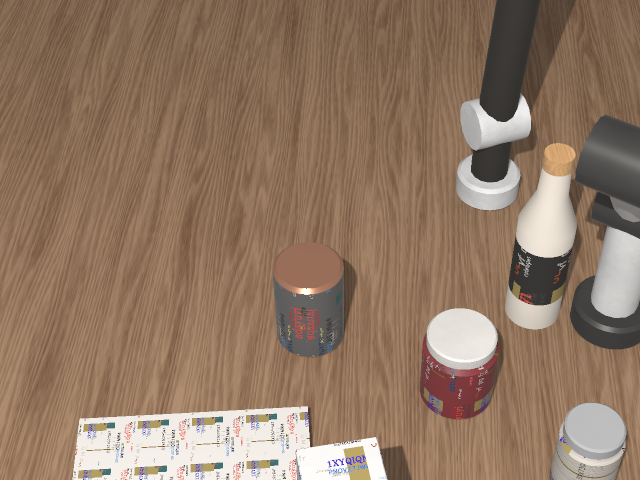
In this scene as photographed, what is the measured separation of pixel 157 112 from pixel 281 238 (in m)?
0.297

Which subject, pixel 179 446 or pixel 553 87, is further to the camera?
pixel 553 87

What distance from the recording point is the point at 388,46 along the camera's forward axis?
160.2cm

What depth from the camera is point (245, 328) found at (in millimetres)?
1239

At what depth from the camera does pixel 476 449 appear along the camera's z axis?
1123mm

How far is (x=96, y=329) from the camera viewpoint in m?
1.242

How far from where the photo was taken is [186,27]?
1643 mm

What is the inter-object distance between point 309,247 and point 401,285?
15.7cm

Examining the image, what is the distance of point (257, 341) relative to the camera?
122.6 cm

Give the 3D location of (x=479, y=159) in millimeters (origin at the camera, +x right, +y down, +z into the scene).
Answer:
(190, -96, 1330)

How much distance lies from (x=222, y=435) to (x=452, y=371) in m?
0.238

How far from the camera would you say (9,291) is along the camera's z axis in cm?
128.4

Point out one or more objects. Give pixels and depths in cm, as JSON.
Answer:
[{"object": "jar", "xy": [459, 363], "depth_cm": 108.2}, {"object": "can", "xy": [309, 298], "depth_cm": 113.6}]

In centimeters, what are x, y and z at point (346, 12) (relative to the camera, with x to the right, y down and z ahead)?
(3.9, -33.9, 166.3)

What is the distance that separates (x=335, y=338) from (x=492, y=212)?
0.942ft

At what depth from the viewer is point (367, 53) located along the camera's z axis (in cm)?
159.1

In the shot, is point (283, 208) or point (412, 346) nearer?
point (412, 346)
